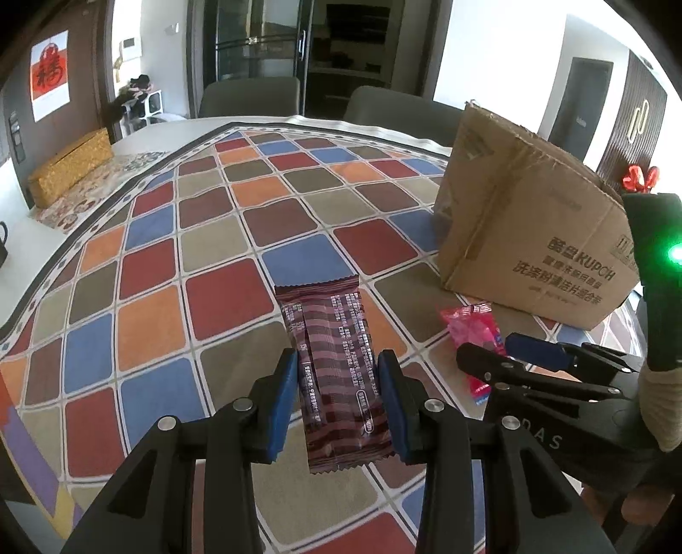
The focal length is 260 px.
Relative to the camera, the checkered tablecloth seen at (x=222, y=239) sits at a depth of 24.4 centimetres.
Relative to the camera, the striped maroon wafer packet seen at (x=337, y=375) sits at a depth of 11.1 centimetres.
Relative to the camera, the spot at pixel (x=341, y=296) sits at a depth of 13.3 centimetres.
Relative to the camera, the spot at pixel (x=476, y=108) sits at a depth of 17.0 centimetres.
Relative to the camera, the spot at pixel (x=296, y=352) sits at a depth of 11.5 centimetres.
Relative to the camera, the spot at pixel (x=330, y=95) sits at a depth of 257.2 centimetres.
